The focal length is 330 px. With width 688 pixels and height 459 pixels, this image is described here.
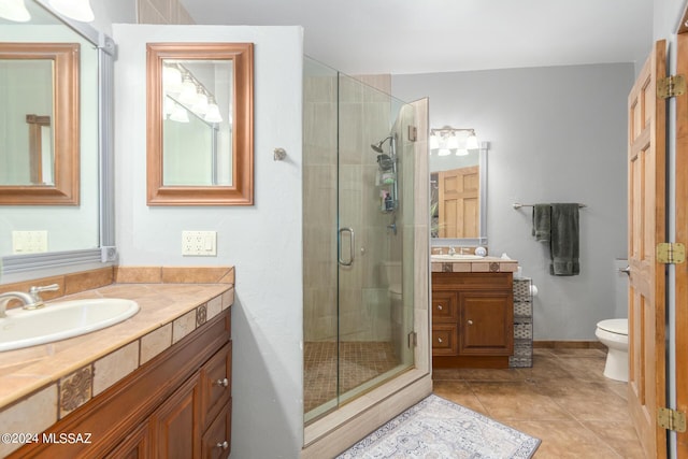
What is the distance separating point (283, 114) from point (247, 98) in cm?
18

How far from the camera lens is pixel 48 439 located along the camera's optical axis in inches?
22.9

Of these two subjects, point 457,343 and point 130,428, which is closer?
point 130,428

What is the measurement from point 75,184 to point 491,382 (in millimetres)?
2821

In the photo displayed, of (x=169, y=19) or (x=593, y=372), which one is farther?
(x=593, y=372)

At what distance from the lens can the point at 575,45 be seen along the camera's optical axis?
2781 millimetres

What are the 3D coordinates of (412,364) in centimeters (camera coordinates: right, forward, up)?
(48, 232, -95)

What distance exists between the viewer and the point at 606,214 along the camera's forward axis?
3.10 meters

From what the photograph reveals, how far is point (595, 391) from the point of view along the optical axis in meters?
2.36

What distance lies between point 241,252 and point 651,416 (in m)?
2.07

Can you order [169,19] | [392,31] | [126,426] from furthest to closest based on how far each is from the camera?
[392,31], [169,19], [126,426]

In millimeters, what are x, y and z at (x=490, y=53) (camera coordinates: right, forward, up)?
(1272, 2871, 1528)

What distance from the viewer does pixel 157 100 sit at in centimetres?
151

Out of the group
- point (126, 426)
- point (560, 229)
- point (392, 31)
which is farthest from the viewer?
point (560, 229)

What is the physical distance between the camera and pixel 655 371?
1.52 meters

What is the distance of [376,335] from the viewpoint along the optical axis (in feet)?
7.55

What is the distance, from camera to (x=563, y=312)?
3.15 m

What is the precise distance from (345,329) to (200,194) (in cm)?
122

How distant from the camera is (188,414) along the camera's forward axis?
1.10 m

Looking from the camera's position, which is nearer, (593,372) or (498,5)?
(498,5)

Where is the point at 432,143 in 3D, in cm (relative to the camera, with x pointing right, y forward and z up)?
(86, 322, 84)

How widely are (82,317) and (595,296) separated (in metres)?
3.83

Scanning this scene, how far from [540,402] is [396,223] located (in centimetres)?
154
